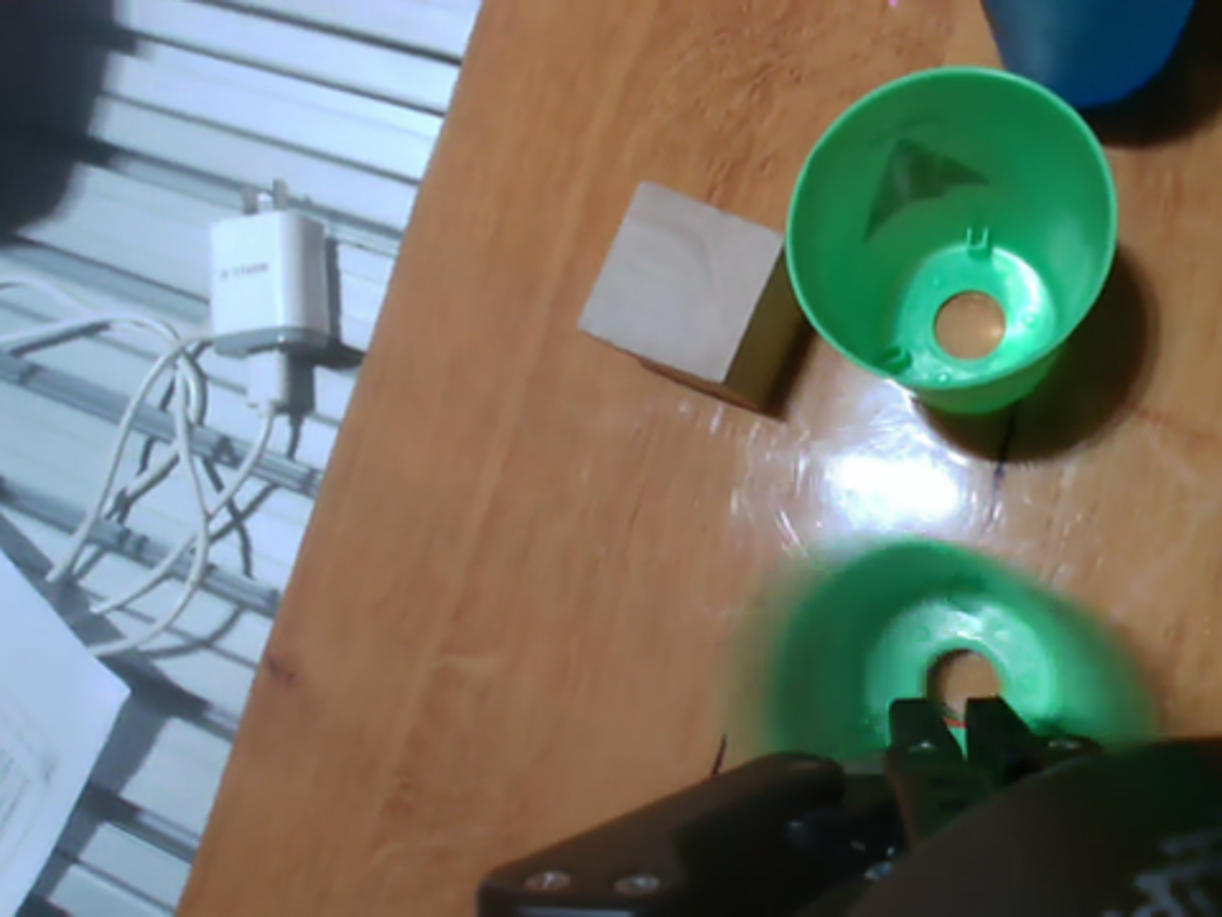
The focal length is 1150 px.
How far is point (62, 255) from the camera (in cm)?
44.9
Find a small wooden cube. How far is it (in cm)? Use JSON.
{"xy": [688, 304], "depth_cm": 32.6}
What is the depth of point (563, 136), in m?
0.399
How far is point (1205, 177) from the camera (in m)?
0.344
